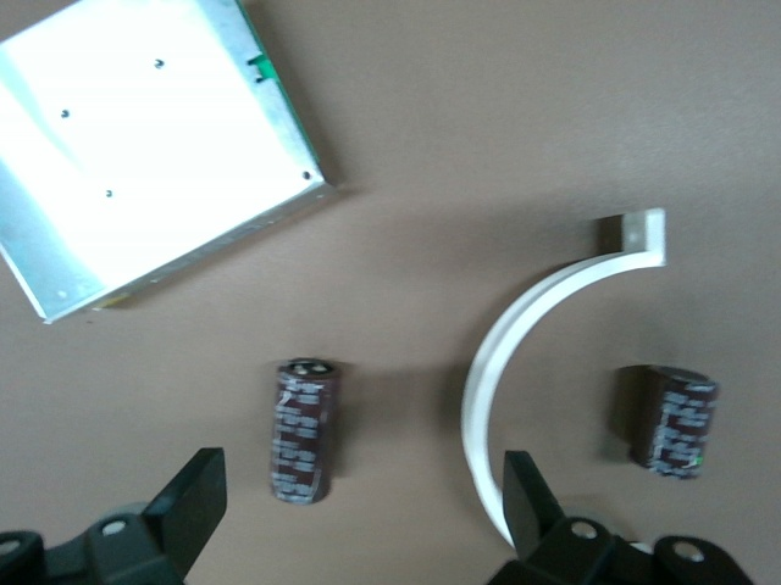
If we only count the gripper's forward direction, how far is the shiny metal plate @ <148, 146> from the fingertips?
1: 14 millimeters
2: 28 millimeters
2
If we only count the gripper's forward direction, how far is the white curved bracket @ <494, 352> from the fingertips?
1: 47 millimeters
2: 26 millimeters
1
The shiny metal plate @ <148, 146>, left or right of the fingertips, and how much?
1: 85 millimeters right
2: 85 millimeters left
2
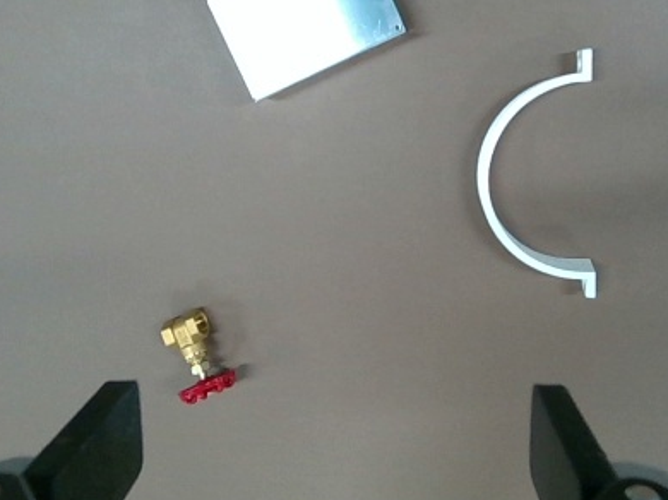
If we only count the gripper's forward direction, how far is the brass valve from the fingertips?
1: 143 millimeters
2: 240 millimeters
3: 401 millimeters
3
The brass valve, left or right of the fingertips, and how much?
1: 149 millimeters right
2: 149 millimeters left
2
